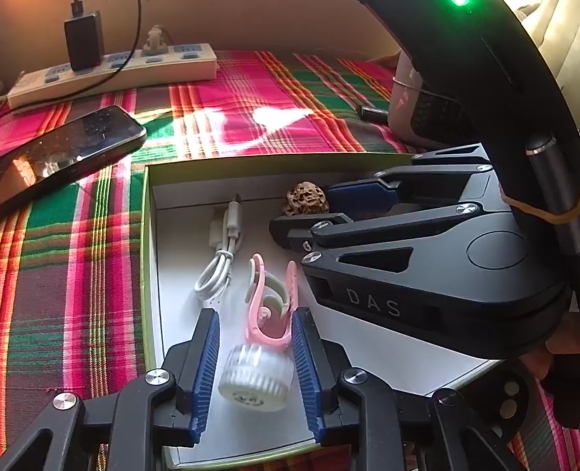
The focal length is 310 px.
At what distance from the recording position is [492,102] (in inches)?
1.99

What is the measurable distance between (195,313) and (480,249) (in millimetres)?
122

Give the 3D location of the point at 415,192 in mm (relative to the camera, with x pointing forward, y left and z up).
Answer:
(150, -65, 22)

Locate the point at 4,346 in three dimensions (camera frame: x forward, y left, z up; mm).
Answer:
(102, 144, -58)

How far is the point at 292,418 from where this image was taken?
11.8 centimetres

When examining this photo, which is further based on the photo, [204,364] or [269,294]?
[269,294]

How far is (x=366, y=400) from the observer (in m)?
0.07

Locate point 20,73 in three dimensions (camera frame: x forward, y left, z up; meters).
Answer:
(0.308, 0.423, 0.269)

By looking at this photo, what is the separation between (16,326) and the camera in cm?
11.1

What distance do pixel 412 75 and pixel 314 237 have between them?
20.8 centimetres

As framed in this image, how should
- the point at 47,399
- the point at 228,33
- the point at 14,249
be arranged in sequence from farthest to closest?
the point at 228,33 > the point at 14,249 > the point at 47,399

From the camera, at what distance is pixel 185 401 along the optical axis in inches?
2.68

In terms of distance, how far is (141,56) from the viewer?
28.8 centimetres

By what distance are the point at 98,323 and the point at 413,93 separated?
0.29m

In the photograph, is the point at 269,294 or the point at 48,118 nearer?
the point at 269,294

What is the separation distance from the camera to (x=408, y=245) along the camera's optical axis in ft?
0.28

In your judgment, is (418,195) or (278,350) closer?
(278,350)

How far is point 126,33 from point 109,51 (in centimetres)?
3.9

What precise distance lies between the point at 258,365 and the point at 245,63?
0.38 metres

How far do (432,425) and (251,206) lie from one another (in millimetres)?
156

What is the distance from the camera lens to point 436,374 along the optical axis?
5.58 inches

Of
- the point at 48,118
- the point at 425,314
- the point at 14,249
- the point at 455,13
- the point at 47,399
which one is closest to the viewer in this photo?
the point at 455,13

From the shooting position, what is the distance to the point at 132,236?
0.16 metres
